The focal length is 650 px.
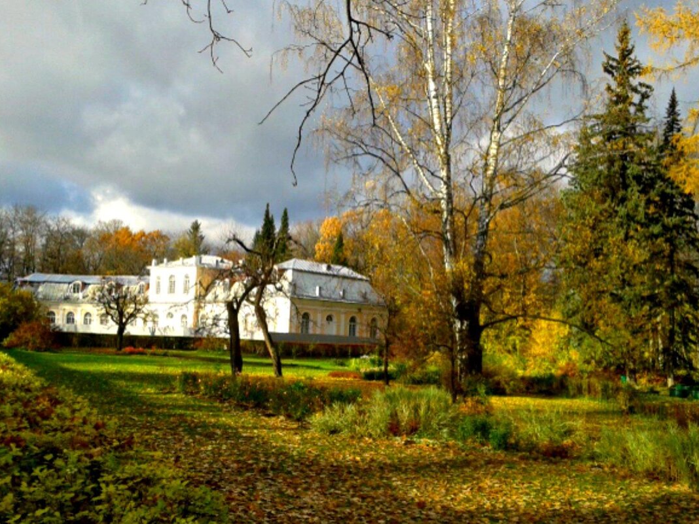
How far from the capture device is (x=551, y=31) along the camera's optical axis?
14819 millimetres

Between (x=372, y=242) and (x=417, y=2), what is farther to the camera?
(x=372, y=242)

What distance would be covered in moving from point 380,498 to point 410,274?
11.8 meters

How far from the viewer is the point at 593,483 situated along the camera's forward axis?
7472mm

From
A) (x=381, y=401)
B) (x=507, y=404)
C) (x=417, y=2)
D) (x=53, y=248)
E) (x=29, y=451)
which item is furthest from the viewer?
(x=53, y=248)

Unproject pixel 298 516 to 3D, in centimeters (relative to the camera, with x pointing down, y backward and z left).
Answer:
(215, -546, 43)

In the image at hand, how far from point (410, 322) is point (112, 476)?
48.5ft

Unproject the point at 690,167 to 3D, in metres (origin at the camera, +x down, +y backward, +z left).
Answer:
(-1.54, -10.44, -5.54)

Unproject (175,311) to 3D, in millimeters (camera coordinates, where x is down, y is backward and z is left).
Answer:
(3873, -51122, 13758)

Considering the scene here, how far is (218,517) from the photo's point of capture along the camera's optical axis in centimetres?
317

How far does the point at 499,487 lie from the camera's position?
6.94m

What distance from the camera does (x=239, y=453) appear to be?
789cm

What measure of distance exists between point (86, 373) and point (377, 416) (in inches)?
486

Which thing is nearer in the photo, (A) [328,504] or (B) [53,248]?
(A) [328,504]

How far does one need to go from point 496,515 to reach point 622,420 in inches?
343

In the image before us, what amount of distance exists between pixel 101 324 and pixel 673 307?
4450 centimetres

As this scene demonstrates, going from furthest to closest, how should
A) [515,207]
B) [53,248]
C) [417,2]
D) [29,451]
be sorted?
[53,248] > [515,207] > [417,2] > [29,451]

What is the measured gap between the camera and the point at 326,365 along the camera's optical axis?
106 feet

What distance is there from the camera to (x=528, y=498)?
6.54 metres

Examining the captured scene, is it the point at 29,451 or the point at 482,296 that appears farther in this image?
the point at 482,296

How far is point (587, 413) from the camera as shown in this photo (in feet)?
49.2

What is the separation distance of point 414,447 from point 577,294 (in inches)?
638

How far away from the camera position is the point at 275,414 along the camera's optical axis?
1172 centimetres
